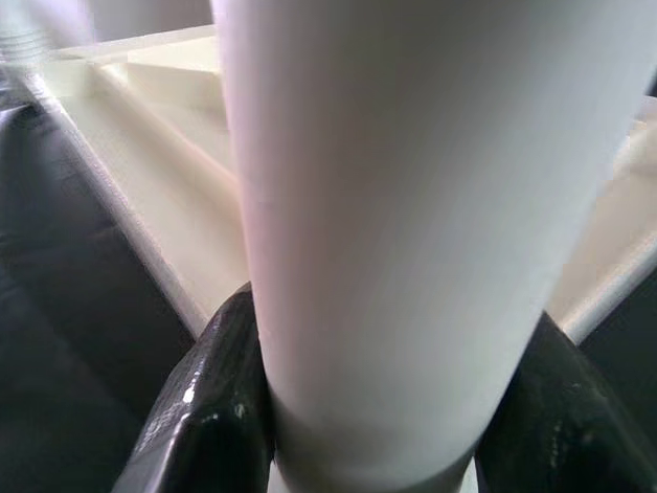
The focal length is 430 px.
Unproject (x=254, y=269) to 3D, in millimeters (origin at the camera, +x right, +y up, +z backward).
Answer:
(-10, -3, -55)

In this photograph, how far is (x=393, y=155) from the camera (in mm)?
47

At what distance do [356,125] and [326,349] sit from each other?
27 mm

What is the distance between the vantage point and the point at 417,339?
51mm

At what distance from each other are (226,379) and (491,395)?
1.44 inches

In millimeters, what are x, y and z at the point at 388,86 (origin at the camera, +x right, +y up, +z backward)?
(6, 16, -43)

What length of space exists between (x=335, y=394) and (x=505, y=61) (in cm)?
4.3

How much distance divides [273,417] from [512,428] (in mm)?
35

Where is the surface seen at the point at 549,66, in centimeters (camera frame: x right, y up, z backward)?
(2.2, 1.8, -4.2)

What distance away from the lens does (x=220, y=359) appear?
0.061 m

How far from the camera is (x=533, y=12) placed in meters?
0.038

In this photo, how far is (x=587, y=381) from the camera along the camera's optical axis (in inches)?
2.24

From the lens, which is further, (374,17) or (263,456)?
(263,456)

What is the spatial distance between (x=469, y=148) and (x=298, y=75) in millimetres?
20

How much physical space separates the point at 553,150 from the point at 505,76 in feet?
0.036

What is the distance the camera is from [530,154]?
4.7 cm

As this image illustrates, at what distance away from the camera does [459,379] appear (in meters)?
0.053

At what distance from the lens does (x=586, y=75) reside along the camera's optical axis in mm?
43

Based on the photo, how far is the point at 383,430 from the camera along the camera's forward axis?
5.6 centimetres
